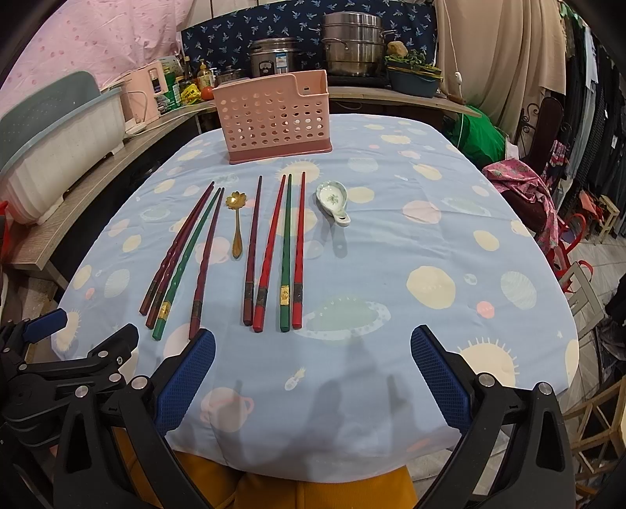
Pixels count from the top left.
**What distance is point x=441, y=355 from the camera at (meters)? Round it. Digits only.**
0.08

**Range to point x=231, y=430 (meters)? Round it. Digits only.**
0.13

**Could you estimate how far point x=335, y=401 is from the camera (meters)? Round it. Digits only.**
0.14

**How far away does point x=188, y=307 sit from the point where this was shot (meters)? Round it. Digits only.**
0.20

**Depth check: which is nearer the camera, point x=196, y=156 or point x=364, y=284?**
point x=364, y=284

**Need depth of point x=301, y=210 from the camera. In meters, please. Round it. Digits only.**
0.27

